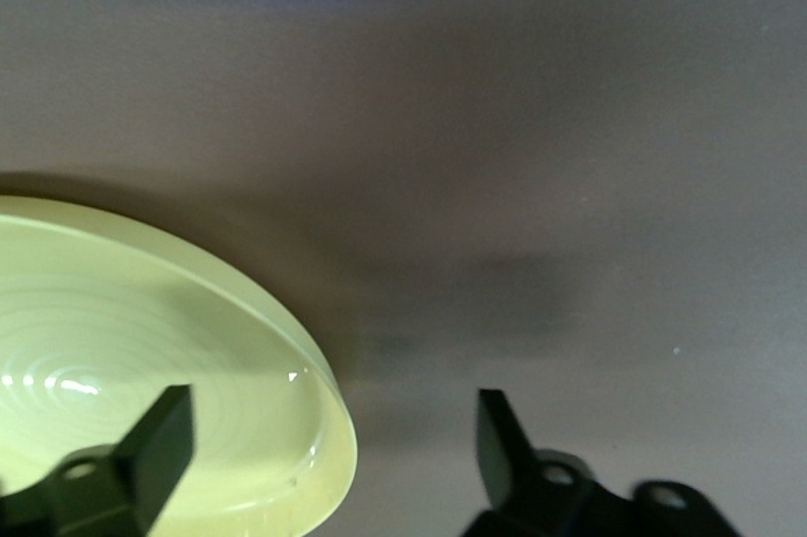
Operator: what is distance of the yellow plate at (100, 348) to the camera
(in centimeters) Round it. Digits only.
Robot: 17
Operator: To center the yellow plate at (100, 348) on the gripper's axis, what sideways and vertical motion is required? (in centimeters) Round it. Digits only. Positive means left and up.
Robot: [8, 2]
